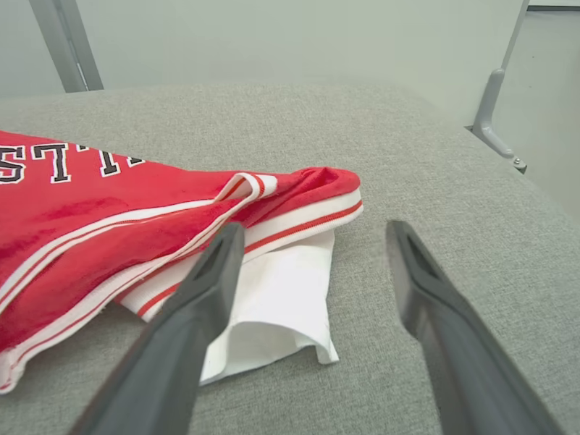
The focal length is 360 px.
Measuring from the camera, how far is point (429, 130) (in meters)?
0.369

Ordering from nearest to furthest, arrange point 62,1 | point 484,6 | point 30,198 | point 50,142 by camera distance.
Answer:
1. point 30,198
2. point 50,142
3. point 62,1
4. point 484,6

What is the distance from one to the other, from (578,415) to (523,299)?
2.57 inches

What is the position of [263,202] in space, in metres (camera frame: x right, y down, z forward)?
(-0.015, -0.009, 0.203)

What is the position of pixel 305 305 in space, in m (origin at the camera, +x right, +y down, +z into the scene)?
(0.007, 0.042, 0.174)

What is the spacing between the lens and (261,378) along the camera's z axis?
0.181 meters

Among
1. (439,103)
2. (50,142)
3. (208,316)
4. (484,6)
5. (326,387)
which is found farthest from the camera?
(439,103)

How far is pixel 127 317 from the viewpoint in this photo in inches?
7.81

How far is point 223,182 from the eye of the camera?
0.822 feet

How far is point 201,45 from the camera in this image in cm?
73.1

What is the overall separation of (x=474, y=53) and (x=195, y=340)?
103.3 cm

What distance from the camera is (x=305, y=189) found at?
0.204m

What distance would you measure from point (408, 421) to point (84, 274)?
0.177 m

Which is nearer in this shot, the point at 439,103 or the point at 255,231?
the point at 255,231

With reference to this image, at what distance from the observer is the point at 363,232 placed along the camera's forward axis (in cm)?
24.8

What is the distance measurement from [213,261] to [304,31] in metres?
0.778

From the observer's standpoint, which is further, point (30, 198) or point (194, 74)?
point (194, 74)

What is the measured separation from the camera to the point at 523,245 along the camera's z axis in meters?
0.247

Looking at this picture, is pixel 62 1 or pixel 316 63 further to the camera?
pixel 316 63

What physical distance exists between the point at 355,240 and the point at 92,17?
0.712m

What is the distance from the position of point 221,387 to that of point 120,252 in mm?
88

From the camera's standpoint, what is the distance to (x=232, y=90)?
434 mm

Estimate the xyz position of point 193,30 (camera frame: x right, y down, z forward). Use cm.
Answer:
(-19.5, -37.9, 70.9)
